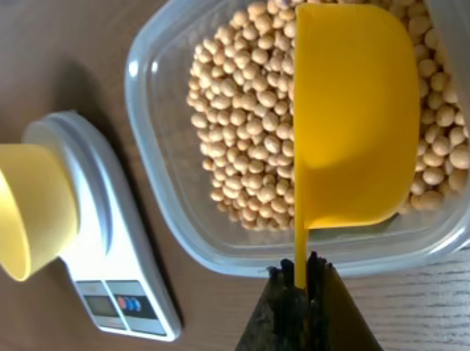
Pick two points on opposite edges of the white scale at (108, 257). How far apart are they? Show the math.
Physical size ≈ 21.9 cm
Edges: (53, 113), (138, 337)
Size in the image = sqrt((138 - 53)^2 + (337 - 113)^2) = 240 px
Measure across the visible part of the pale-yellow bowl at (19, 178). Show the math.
Physical size ≈ 10.1 cm
Edges: (5, 145), (45, 264)
Size in the image = sqrt((45 - 5)^2 + (264 - 145)^2) = 126 px
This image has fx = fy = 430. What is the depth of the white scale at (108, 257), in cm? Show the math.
Depth = focal length * physical size / size in the image = 430 * 21.9 / 240 = 39.2 cm
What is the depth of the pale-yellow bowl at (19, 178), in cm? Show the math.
Depth = focal length * physical size / size in the image = 430 * 10.1 / 126 = 34.5 cm
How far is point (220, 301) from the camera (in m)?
0.327
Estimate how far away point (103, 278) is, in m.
0.398
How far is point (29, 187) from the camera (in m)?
0.322
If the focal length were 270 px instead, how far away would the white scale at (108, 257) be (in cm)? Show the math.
Depth = focal length * physical size / size in the image = 270 * 21.9 / 240 = 24.6 cm
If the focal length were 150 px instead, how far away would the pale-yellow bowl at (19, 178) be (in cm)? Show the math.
Depth = focal length * physical size / size in the image = 150 * 10.1 / 126 = 12.0 cm
